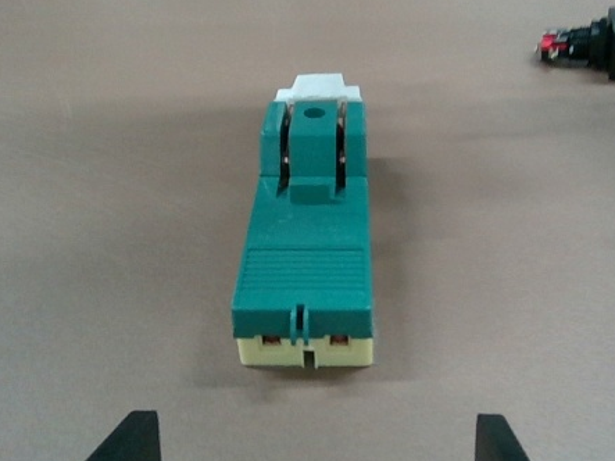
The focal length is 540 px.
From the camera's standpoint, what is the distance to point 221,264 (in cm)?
22.0

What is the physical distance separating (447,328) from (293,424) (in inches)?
2.52

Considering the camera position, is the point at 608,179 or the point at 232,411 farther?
the point at 608,179

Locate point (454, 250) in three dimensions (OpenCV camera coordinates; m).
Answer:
(0.061, 0.008, 0.219)

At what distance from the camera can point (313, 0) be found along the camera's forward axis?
47.9 cm

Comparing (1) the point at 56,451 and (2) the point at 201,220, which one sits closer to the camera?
(1) the point at 56,451

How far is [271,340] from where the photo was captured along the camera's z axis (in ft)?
0.57

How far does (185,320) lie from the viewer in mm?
198

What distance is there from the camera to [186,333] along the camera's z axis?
19.3cm

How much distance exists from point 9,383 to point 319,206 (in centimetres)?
11.8

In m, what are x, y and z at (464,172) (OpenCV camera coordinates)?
(0.078, -0.029, 0.262)

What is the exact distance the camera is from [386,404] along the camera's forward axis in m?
0.17

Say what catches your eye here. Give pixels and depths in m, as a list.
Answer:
- load switch (307, 249): 0.180 m

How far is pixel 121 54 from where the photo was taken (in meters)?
0.40

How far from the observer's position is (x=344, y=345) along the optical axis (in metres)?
0.17

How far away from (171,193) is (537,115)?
209mm

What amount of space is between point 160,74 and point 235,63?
0.05 metres

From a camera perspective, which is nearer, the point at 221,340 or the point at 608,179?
the point at 221,340
